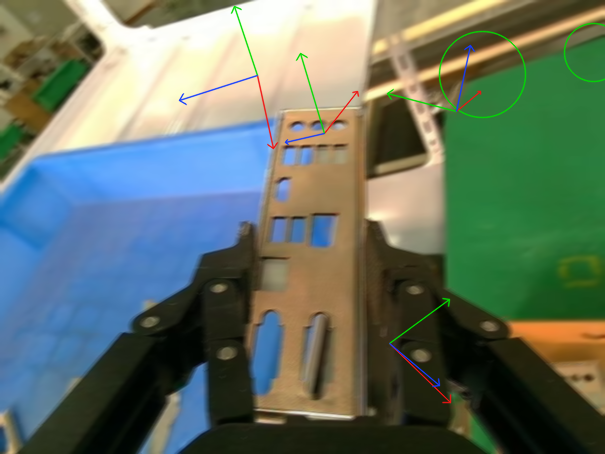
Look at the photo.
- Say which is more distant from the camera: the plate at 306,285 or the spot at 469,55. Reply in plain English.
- Between the plate at 306,285 and the spot at 469,55, the more distant from the lens is the spot at 469,55.
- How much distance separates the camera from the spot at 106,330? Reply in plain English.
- The depth of the spot at 106,330 is 14.3 in.
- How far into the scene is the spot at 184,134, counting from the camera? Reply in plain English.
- The distance between the lens and the spot at 184,134 is 14.9 in.
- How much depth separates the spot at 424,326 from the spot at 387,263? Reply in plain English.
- The additional distance from the camera to the spot at 387,263, beyond the spot at 424,326, is 1.3 in.
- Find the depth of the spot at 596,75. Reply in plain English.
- From the lens, the spot at 596,75 is about 24.6 in away.
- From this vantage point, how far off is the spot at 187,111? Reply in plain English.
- Judging by eye, the spot at 187,111 is 22.3 in from the camera.
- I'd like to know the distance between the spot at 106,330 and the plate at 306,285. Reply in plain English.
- The distance from the spot at 106,330 to the plate at 306,285 is 11.0 in.
